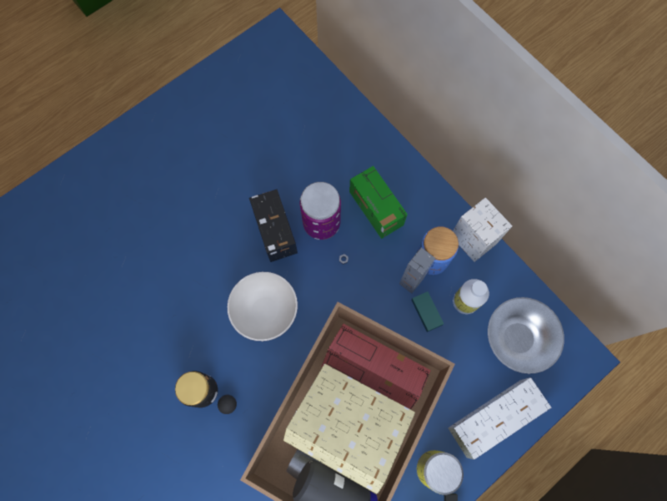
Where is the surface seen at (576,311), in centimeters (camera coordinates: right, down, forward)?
(65.3, 16.5, 154.8)

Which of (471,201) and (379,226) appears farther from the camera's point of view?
(471,201)

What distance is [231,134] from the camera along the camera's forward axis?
1.404m

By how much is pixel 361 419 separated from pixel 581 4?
198.2cm

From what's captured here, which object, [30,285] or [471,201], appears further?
[471,201]

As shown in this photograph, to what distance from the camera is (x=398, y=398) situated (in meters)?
1.157

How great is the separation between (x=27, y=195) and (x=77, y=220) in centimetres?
14.1

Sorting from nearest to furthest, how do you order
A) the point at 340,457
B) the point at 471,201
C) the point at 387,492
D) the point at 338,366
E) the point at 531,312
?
the point at 340,457 < the point at 387,492 < the point at 338,366 < the point at 531,312 < the point at 471,201

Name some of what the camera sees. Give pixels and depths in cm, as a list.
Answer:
- jar (320, 210): 119.3 cm
- bowl (262, 306): 127.6 cm

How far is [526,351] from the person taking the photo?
49.07 inches

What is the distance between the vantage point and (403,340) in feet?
3.734

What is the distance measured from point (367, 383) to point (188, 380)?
0.356m

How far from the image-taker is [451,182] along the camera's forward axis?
1.661 metres

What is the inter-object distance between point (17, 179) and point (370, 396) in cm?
162.1

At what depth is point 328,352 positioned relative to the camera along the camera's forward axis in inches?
45.81

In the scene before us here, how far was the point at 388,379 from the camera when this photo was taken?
3.727ft

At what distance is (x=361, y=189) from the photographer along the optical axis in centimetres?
127.9

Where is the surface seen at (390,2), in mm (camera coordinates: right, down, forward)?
(130, -565, 1313)
